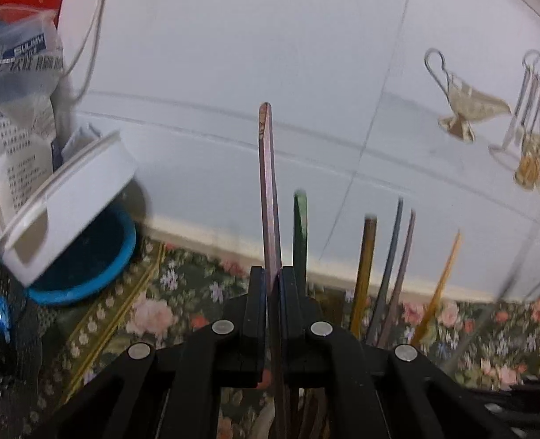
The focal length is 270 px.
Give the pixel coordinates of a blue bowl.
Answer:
(106,267)

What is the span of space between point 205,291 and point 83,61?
0.336m

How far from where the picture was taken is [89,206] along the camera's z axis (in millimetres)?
175

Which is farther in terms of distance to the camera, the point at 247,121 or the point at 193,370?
the point at 247,121

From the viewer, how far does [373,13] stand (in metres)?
0.189

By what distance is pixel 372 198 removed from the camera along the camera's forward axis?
0.956ft

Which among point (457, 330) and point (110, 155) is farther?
point (457, 330)

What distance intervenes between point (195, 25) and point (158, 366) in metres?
0.285

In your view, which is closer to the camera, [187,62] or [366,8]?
[366,8]

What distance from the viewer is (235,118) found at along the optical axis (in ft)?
0.871

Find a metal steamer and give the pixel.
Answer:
(28, 371)

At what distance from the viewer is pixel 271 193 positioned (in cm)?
13.7

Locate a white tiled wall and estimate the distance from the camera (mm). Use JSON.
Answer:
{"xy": [274, 31], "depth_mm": 214}

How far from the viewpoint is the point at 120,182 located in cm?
20.4

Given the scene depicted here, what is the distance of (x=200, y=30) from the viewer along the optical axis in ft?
0.718

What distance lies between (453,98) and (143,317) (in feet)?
1.346

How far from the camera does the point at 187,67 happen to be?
0.241 metres

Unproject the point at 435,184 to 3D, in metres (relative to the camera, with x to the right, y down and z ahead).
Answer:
(0.192, -0.038, 0.271)

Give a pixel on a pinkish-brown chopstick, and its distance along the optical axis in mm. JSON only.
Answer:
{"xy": [267, 187], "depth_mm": 137}

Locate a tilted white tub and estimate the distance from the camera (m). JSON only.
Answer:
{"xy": [70, 200], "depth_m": 0.162}

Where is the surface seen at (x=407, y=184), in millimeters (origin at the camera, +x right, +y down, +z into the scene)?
(155, -38, 276)

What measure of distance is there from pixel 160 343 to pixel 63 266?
6.49 inches
